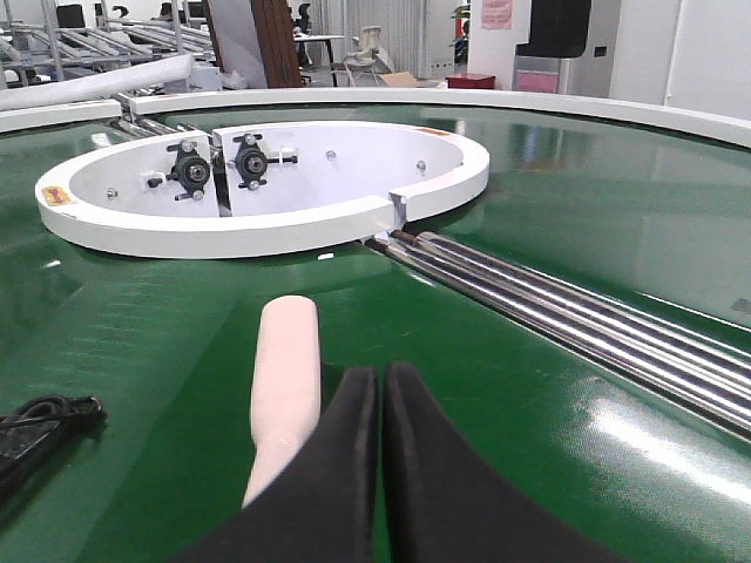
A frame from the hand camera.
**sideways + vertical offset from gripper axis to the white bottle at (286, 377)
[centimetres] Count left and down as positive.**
[4.8, 10.3]

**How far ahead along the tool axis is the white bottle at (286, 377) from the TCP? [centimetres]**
17.6

